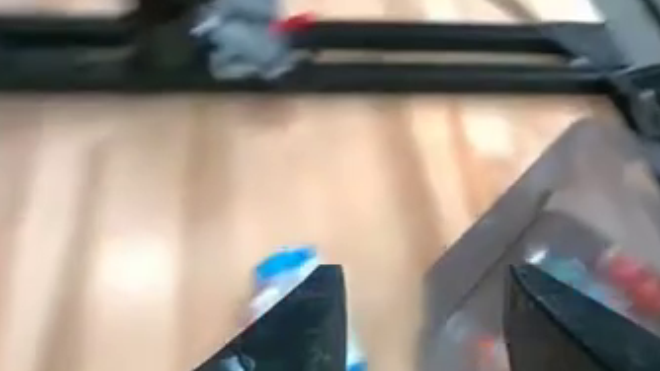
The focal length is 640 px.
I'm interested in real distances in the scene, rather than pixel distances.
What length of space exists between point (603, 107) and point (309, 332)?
0.512 meters

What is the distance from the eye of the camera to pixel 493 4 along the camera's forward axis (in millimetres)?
606

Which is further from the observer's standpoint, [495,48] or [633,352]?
[495,48]

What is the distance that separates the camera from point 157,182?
0.435m

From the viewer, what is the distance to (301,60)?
1.640 ft

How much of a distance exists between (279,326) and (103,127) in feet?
1.357

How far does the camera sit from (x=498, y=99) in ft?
1.709

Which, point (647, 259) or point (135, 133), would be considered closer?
point (647, 259)

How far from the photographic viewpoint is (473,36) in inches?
21.41

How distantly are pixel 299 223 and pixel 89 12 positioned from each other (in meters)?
0.267

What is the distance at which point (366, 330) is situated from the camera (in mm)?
377

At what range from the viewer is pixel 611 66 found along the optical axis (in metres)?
0.525

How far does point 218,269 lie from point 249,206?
0.052m

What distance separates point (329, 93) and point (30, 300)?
0.252m

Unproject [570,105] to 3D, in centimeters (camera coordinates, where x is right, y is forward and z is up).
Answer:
(20.2, 52.6, 6.7)

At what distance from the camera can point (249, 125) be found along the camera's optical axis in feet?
1.563

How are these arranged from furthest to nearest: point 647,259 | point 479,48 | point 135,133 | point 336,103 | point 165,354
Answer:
point 479,48 → point 336,103 → point 135,133 → point 647,259 → point 165,354

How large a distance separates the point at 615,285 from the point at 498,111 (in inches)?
6.88

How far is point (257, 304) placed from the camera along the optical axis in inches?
14.80

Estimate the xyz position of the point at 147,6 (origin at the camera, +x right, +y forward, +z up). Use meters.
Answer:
(-0.119, 0.434, 0.118)

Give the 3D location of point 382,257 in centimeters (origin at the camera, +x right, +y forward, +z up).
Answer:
(3.4, 41.1, -4.6)

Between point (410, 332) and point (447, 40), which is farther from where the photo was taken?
point (447, 40)

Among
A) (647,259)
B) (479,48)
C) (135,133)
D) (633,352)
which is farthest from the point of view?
(479,48)
